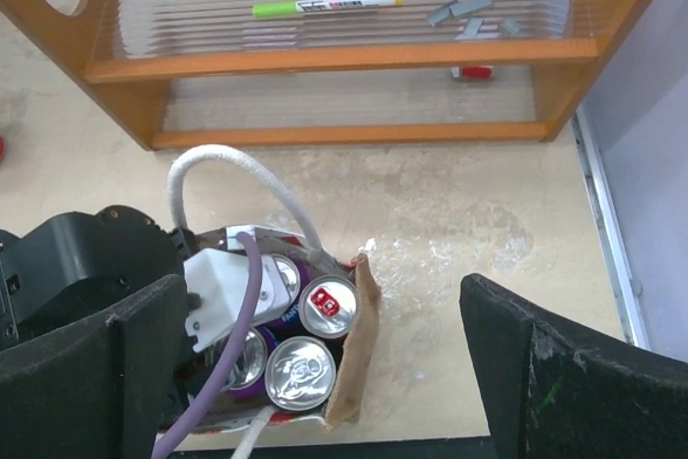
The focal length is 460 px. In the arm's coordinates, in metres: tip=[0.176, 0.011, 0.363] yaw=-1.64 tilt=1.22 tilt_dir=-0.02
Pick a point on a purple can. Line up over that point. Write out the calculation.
Purple can: at (293, 272)
Where the gripper would land: (360, 346)
Gap right in the picture ≈ -0.058 m
Gap up in the picture ≈ 0.064 m
Picture right, in the arm's axes = (cos(yaw), sin(yaw)) = (cos(-1.64), sin(-1.64)) = (-0.069, -0.998)
Picture up, in the arm's axes = (-sin(yaw), cos(yaw)) = (0.998, -0.069)
Move = gap right × picture right + gap up × picture up = -0.058 × (-0.069, -0.998) + 0.064 × (0.998, -0.069) = (0.068, 0.053) m
Goal = tip + move = (0.176, 0.011) + (0.068, 0.053) = (0.244, 0.064) m
Length of the move = √(0.068² + 0.053²) = 0.086 m
Already lined up (within 0.02 m)? 0.086 ≥ 0.02, so no
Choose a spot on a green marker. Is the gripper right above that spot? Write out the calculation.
Green marker: at (267, 11)
Where the gripper would land: (360, 346)
Gap right in the picture ≈ -0.077 m
Gap up in the picture ≈ 0.304 m
Picture right, in the arm's axes = (cos(yaw), sin(yaw)) = (cos(-1.64), sin(-1.64)) = (-0.069, -0.998)
Picture up, in the arm's axes = (-sin(yaw), cos(yaw)) = (0.998, -0.069)
Move = gap right × picture right + gap up × picture up = -0.077 × (-0.069, -0.998) + 0.304 × (0.998, -0.069) = (0.309, 0.056) m
Goal = tip + move = (0.176, 0.011) + (0.309, 0.056) = (0.485, 0.067) m
Length of the move = √(0.309² + 0.056²) = 0.314 m
Lined up (within 0.02 m)? 0.314 ≥ 0.02, so no
